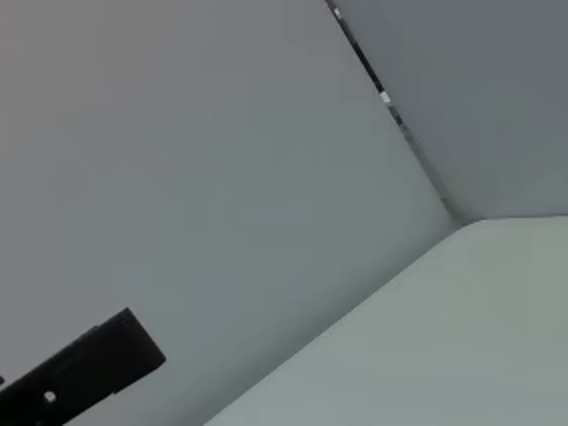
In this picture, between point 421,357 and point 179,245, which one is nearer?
point 421,357

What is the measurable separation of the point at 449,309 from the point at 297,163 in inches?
7.03

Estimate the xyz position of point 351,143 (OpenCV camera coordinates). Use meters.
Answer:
(0.050, -0.052, 0.901)

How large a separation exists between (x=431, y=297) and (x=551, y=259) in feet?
0.325

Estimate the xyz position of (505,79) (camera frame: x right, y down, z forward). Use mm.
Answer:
(141, -86, 773)

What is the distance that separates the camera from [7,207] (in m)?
0.808

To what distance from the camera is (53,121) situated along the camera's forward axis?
32.30 inches

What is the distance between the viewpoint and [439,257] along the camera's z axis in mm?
886

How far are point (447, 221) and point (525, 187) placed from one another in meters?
0.112

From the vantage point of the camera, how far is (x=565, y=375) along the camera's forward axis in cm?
59.1

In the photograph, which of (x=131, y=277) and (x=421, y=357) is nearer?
(x=421, y=357)

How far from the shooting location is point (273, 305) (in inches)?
34.54

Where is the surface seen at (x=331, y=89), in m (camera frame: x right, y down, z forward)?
(0.035, -0.091, 0.895)

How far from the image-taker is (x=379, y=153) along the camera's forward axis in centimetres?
90.9

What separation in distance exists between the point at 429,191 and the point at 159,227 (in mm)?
212

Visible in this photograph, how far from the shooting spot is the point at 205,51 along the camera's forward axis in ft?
2.819

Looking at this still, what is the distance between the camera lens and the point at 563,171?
0.779 meters

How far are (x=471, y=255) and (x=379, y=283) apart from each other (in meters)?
0.090

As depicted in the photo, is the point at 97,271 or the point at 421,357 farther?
the point at 97,271

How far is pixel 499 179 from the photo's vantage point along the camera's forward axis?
849 mm

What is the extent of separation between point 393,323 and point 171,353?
0.159m
